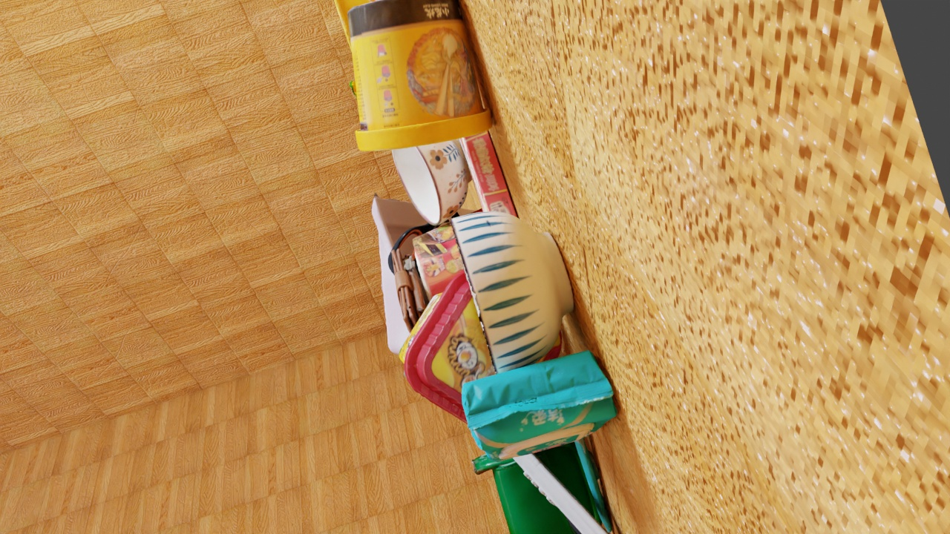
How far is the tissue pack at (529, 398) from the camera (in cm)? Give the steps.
Endpoints: (468, 427), (612, 388)
Actual span ≈ 10.4 cm
Span in pixels = √((612 − 468)² + (427 − 388)²) = 149 px
Focal length ≈ 680 px
Distance = focal length × actual span / span in pixels = 680 × 10.4 / 149 = 47.5 cm
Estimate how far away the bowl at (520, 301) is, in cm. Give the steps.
Endpoints: (490, 211), (538, 362)
Actual span ≈ 11.2 cm
Span in pixels = √((538 − 490)² + (362 − 211)²) = 158 px
Distance = focal length × actual span / span in pixels = 680 × 11.2 / 158 = 48.2 cm
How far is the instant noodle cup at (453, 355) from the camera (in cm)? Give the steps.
Endpoints: (468, 283), (407, 381)
Actual span ≈ 10.2 cm
Span in pixels = √((468 − 407)² + (381 − 283)²) = 115 px
Distance = focal length × actual span / span in pixels = 680 × 10.2 / 115 = 60.3 cm
